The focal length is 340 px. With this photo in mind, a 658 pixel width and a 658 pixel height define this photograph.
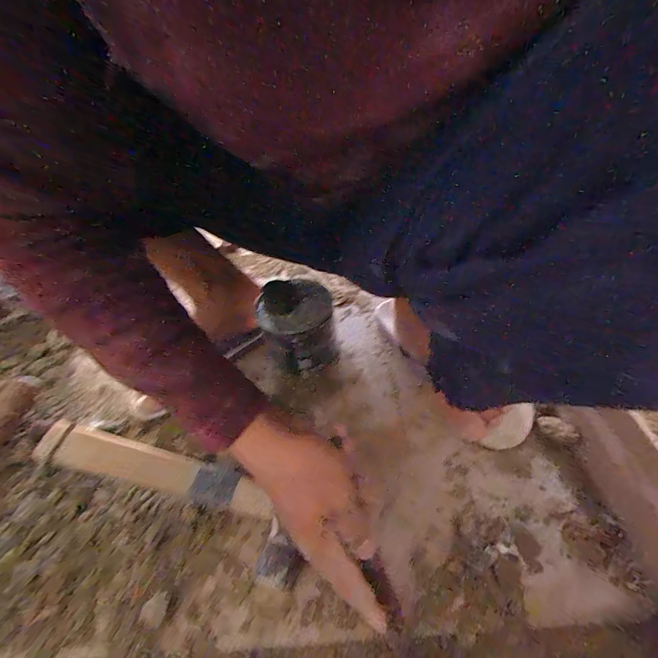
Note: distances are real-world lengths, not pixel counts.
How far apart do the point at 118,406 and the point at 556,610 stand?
504 millimetres

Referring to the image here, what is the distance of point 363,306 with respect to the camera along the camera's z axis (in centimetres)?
53.8

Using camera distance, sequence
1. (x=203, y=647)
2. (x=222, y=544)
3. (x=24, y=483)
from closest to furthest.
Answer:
(x=203, y=647) → (x=222, y=544) → (x=24, y=483)

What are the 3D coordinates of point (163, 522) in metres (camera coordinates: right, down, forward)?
(-0.165, 0.192, 0.340)

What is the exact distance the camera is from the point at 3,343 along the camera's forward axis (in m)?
0.58

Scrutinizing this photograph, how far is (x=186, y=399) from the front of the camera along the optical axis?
443mm

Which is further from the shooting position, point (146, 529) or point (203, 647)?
point (146, 529)

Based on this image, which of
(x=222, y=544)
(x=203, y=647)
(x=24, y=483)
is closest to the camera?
(x=203, y=647)

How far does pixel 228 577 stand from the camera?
1.014 ft

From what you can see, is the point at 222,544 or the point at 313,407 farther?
the point at 313,407

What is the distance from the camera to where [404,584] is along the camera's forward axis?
0.29 meters

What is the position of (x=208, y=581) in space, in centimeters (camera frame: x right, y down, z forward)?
(-10.8, 22.6, 30.7)

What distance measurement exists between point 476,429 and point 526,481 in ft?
0.21

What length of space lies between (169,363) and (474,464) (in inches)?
14.46

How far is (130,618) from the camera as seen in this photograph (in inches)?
11.37

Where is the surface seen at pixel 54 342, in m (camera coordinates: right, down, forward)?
(-0.413, 0.021, 0.515)

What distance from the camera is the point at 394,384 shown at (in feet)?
1.44

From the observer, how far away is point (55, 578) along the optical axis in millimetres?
314

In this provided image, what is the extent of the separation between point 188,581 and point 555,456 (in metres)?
0.37

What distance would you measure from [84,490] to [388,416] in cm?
34.2

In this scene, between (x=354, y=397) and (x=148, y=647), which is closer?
(x=148, y=647)

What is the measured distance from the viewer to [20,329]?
0.61m

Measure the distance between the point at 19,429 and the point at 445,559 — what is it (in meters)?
0.48
